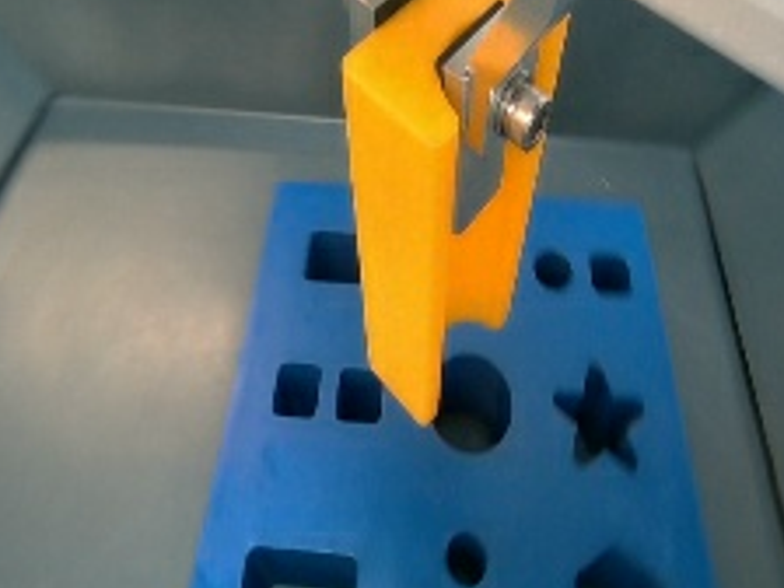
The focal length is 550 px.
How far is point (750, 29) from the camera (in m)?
0.063
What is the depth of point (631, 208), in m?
0.339
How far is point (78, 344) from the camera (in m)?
0.352
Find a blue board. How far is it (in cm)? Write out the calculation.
Pixel: (537, 554)
Opposite edges: (222, 456), (687, 456)
Span in the image = 687 - 222 = 465 px
Actual span ≈ 22.6 cm
Distance = focal length · actual span / span in the image = 550 · 22.6 / 465 = 26.7 cm
